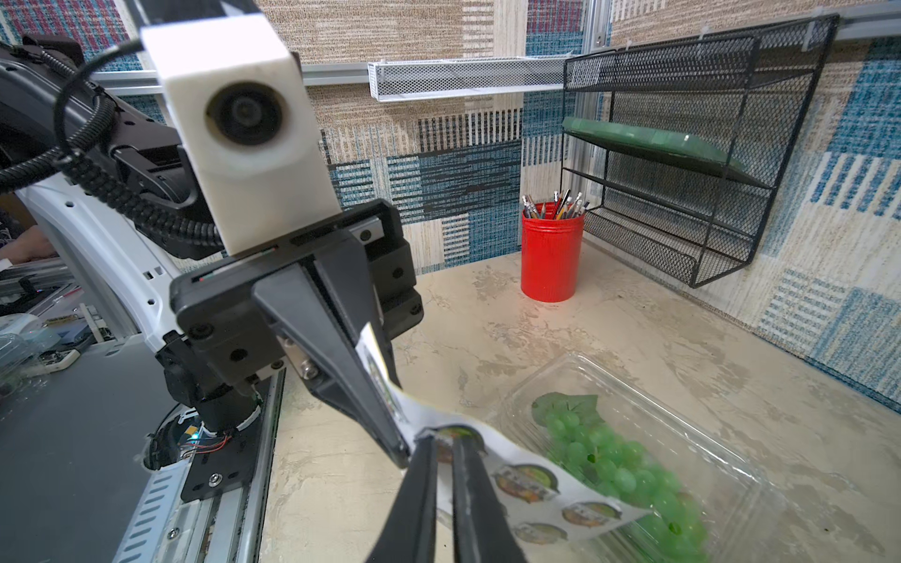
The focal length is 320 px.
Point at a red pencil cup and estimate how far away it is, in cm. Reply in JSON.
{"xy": [552, 239], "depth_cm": 55.7}
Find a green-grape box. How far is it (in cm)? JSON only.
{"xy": [574, 413], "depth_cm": 34.2}
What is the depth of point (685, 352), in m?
0.479
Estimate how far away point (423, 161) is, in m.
0.693
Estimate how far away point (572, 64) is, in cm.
61.3
